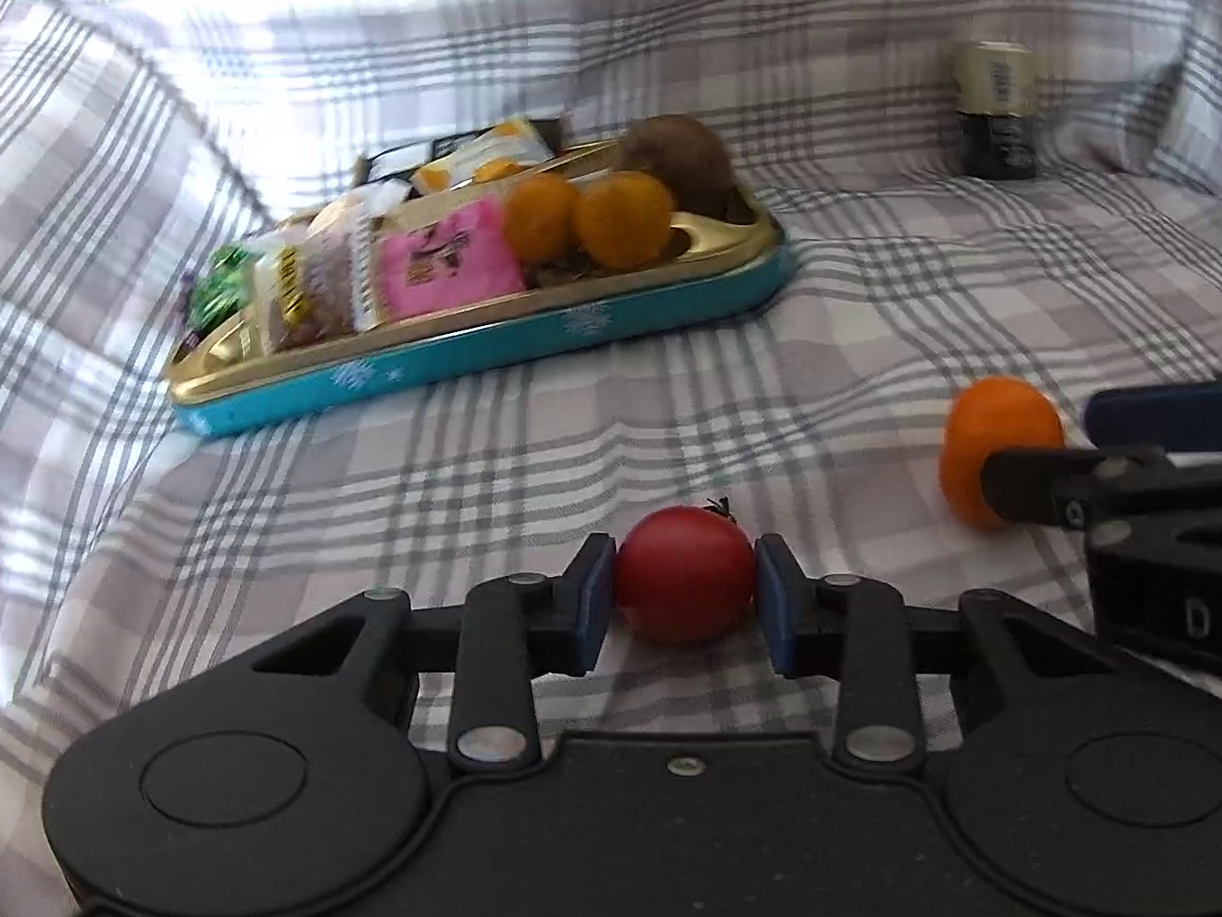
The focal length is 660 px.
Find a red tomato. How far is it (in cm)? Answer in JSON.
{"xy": [682, 572], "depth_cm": 13.6}
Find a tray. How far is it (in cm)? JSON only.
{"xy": [470, 359], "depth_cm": 25.3}
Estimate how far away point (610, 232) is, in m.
0.24
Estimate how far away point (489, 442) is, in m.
0.23
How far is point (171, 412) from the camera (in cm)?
26.1
